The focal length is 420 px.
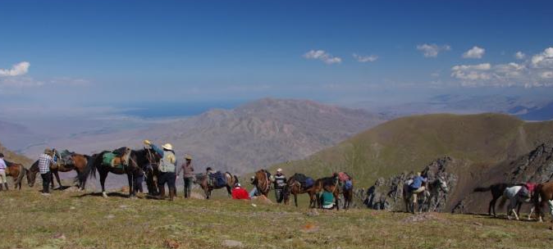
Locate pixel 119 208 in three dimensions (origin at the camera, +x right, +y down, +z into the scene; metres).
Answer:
(-7.46, 4.00, 20.01)

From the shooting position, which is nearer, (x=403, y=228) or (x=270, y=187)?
(x=403, y=228)

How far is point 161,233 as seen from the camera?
47.7 ft

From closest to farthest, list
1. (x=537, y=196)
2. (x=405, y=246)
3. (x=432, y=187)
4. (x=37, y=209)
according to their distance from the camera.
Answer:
(x=405, y=246) → (x=37, y=209) → (x=537, y=196) → (x=432, y=187)

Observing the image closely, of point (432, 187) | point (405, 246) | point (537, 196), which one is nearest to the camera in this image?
point (405, 246)

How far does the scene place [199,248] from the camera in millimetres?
12652

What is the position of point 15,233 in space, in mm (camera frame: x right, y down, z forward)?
(-8733, 3675, 14118)

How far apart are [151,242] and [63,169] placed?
735 inches

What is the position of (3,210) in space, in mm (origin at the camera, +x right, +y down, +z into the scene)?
(-12238, 3887, 18879)

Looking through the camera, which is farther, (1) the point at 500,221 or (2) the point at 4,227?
(1) the point at 500,221

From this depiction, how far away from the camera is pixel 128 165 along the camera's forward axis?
23599 millimetres

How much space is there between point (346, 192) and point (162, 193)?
38.2 feet

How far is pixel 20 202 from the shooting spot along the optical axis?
69.9 ft

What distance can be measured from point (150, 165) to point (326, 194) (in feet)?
37.8

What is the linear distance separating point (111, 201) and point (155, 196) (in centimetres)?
292

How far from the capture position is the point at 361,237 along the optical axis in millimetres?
15130

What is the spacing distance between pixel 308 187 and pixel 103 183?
43.4 feet

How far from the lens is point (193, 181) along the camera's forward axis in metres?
30.0

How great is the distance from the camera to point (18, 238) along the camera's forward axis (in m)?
13.3

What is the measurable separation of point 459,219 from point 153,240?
54.2 feet

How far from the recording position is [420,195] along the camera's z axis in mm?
27740

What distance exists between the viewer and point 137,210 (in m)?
19.7

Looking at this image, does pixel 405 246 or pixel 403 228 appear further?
pixel 403 228
